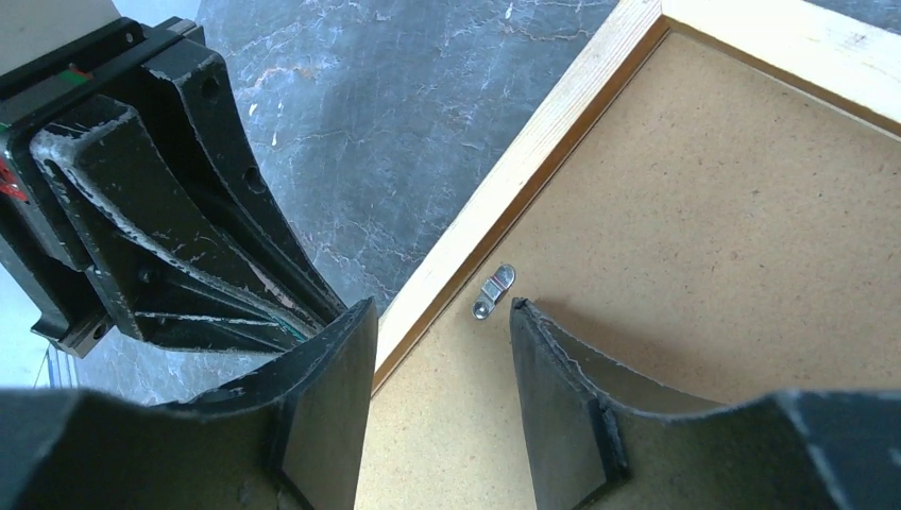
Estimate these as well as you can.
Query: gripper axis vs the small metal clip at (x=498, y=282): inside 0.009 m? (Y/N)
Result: N
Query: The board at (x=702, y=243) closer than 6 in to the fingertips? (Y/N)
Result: Y
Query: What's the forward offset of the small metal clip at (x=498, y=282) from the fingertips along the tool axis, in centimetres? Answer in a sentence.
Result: The gripper's remaining advance to be level with the small metal clip at (x=498, y=282) is 1.2 cm.
